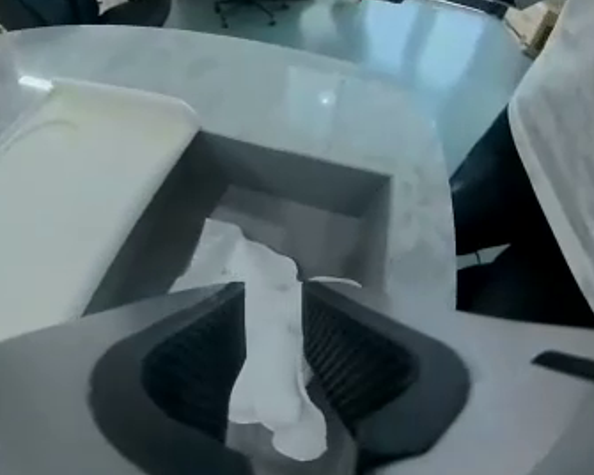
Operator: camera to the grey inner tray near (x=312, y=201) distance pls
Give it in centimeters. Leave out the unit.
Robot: 19.0
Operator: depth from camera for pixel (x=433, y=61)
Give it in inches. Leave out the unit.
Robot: 57.8
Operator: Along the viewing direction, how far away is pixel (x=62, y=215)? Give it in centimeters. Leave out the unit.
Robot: 11.0
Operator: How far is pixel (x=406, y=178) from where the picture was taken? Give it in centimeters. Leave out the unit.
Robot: 21.4
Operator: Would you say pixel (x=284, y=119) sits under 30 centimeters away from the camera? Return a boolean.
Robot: true
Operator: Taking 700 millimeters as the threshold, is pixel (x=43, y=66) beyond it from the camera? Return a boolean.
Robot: false
